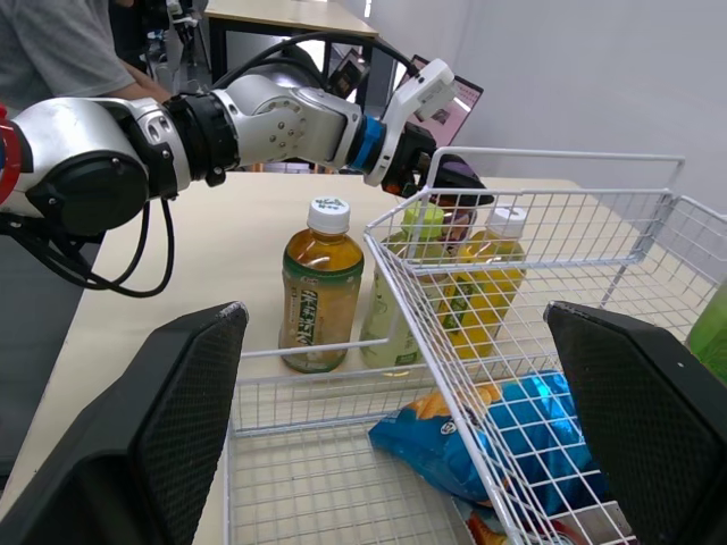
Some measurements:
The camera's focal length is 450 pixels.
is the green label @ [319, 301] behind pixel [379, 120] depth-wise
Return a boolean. false
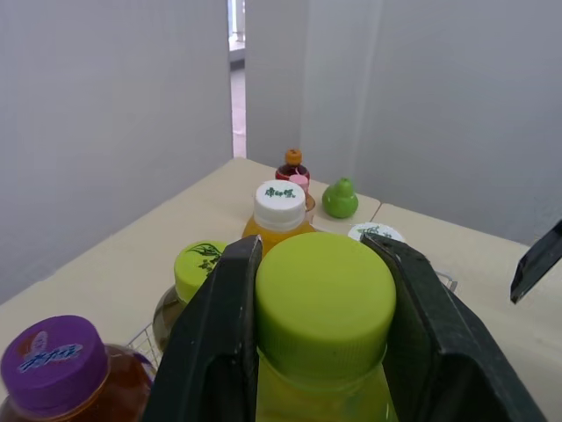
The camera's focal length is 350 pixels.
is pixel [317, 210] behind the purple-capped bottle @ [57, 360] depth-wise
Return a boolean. true
